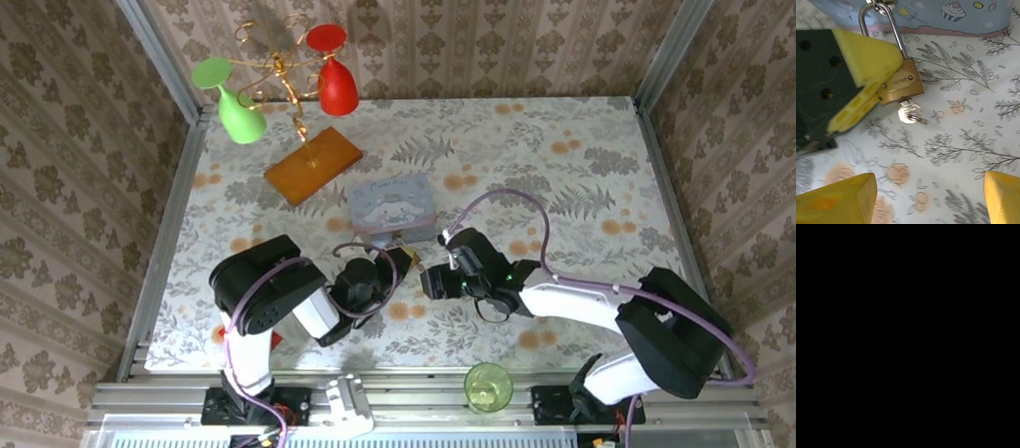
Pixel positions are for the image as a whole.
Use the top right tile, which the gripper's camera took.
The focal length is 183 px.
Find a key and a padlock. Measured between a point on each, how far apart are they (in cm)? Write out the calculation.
Key: pixel (909, 113), depth ≈ 12.3 cm
Padlock: pixel (899, 84), depth ≈ 11.7 cm
Offset in the image plane ≈ 2.0 cm
Depth offset = 12.3 - 11.7 = 0.6 cm
Distance = √(offset in the image plane² + depth offset²) = √(2.0² + 0.6²) = 2.1 cm
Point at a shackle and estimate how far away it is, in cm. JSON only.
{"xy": [897, 35], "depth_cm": 12.5}
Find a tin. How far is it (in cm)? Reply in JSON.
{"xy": [964, 19], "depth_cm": 12.7}
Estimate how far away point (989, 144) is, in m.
0.127
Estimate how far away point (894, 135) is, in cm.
15.2
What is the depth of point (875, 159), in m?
0.154
